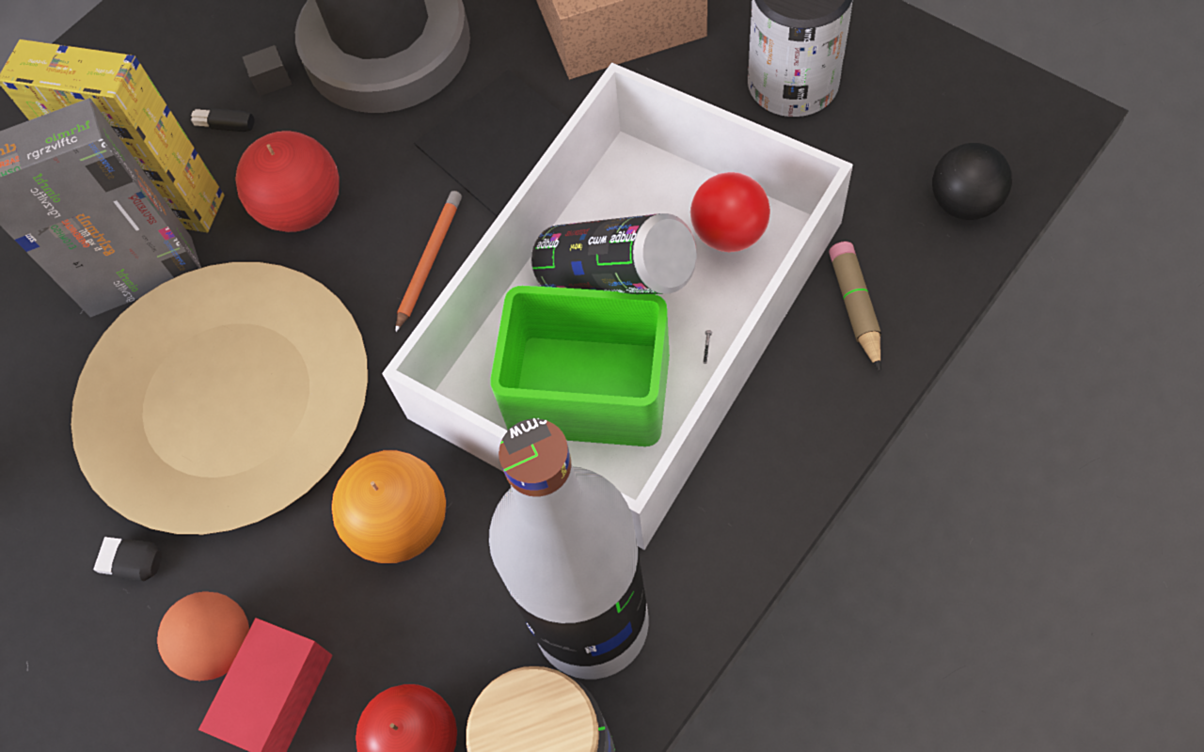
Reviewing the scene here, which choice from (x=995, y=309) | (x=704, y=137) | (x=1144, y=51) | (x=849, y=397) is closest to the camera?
(x=849, y=397)

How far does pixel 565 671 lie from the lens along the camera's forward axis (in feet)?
2.453

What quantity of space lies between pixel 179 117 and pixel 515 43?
293mm

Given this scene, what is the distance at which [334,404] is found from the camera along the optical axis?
0.841m

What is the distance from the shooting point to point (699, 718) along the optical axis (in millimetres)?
1341

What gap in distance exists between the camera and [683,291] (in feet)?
2.854

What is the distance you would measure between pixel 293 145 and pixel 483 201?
0.493 feet

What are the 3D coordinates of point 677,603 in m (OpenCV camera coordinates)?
(0.050, 0.152, 0.770)

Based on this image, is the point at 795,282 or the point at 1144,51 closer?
the point at 795,282

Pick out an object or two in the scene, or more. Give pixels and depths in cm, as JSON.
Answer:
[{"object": "ball", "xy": [972, 180], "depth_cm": 83.6}]

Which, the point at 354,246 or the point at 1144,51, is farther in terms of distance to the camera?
the point at 1144,51

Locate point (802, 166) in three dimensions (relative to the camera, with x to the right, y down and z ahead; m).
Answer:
(0.147, -0.153, 0.845)

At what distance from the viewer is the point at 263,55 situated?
0.974m

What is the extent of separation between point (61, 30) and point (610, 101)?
1.382 metres

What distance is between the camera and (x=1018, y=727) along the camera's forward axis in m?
1.311

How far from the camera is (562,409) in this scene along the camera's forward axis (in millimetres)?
775

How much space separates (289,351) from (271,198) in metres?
0.115

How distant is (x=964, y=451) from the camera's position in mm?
1459
